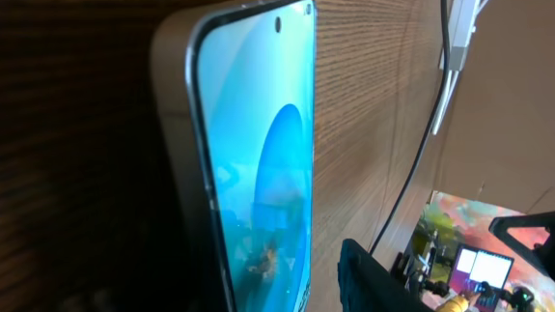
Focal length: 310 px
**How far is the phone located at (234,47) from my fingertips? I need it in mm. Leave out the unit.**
64

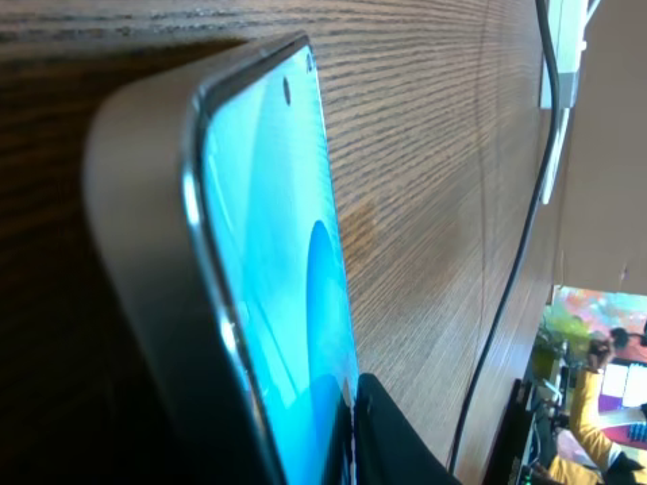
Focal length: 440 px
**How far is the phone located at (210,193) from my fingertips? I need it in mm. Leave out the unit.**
61

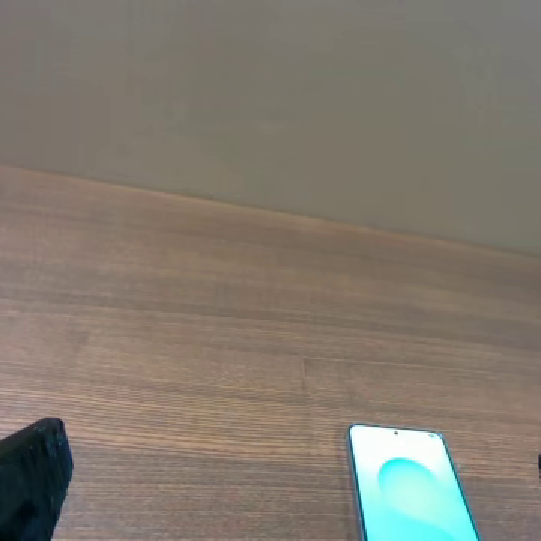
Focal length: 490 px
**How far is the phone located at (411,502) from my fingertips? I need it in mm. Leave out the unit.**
226

